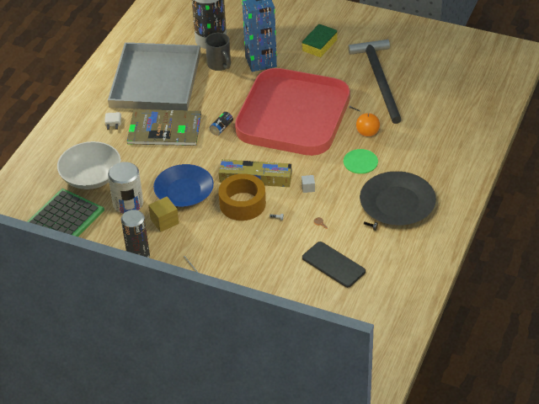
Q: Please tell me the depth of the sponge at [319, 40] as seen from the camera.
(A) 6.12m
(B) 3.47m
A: (B)
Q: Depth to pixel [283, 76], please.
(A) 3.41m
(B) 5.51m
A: (A)
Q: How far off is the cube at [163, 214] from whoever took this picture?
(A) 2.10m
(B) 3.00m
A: (B)
